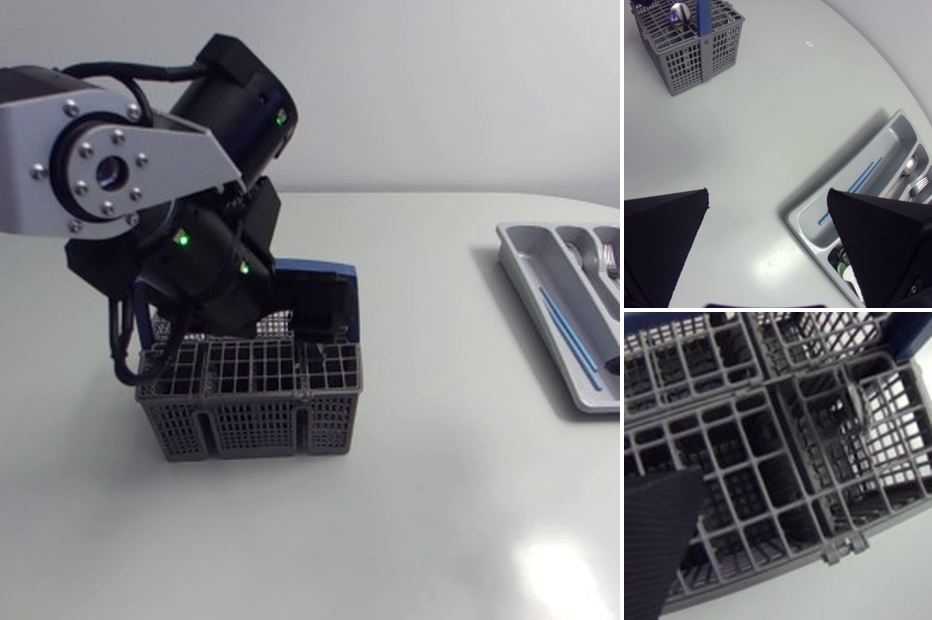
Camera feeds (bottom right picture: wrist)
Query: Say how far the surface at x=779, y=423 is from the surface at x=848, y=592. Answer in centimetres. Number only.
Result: 15.7
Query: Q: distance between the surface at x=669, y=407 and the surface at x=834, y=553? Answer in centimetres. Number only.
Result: 8.6
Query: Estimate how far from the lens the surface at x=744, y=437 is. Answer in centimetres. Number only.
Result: 16.6
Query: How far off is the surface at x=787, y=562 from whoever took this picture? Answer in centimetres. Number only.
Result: 16.3
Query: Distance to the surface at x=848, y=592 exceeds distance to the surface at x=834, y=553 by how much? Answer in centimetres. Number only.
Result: 12.0
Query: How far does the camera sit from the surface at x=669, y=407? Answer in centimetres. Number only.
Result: 16.4
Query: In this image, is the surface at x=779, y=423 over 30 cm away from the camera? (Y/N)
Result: N.
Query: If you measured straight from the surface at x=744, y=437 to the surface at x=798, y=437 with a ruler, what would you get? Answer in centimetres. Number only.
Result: 2.7
